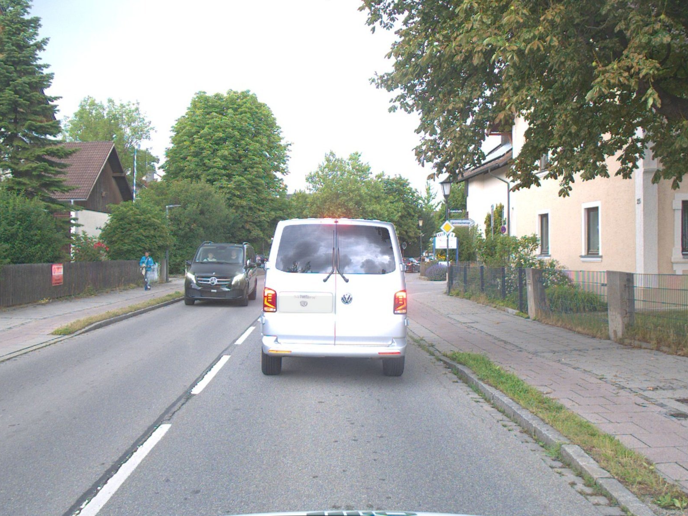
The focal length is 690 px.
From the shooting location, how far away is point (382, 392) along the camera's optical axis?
314 inches

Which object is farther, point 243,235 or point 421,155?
point 243,235

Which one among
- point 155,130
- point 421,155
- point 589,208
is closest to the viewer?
point 421,155

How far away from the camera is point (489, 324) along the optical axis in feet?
50.3

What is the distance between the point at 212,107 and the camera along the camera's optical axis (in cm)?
5823

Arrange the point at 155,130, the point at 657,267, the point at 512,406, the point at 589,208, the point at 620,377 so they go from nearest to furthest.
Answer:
the point at 512,406
the point at 620,377
the point at 657,267
the point at 589,208
the point at 155,130

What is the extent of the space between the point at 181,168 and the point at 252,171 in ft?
18.7

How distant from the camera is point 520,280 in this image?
1762cm

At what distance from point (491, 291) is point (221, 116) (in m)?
39.0

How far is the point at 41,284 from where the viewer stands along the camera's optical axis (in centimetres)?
1918

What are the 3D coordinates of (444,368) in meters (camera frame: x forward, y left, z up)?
(9.85, -1.42, -1.48)

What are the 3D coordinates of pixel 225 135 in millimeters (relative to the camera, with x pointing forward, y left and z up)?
(55277, 9464, 9370)

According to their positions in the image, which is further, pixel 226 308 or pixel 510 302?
pixel 226 308

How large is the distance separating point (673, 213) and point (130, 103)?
45.4m

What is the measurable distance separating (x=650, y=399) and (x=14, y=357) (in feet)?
28.8

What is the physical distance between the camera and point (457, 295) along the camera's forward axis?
25002 mm

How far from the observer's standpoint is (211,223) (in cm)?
4294

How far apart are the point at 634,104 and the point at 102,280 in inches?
755

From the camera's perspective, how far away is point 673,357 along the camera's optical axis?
370 inches

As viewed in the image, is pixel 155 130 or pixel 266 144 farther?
pixel 266 144

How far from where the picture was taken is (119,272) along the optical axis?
2692 cm

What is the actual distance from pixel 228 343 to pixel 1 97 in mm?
13923

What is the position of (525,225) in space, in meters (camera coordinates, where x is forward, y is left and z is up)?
(26.34, -6.83, 1.17)
